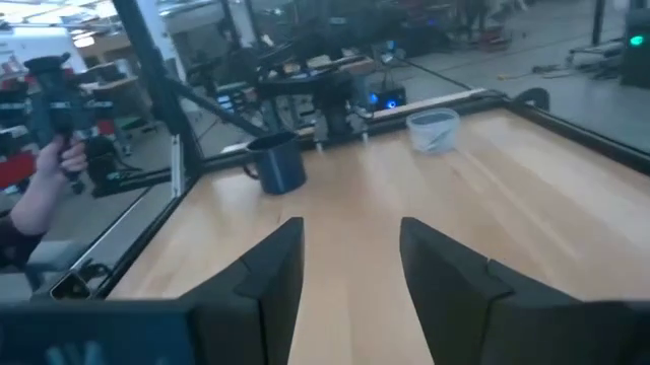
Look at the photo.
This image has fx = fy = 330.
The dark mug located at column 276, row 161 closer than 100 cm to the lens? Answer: Yes
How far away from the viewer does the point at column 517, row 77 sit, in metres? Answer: 4.020 m
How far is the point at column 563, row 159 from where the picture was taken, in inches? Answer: 19.0 in
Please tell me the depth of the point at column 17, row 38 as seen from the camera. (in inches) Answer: 131.2 in
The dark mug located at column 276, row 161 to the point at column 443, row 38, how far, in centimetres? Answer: 543.5 cm
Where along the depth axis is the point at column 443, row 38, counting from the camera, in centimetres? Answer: 513.2 cm
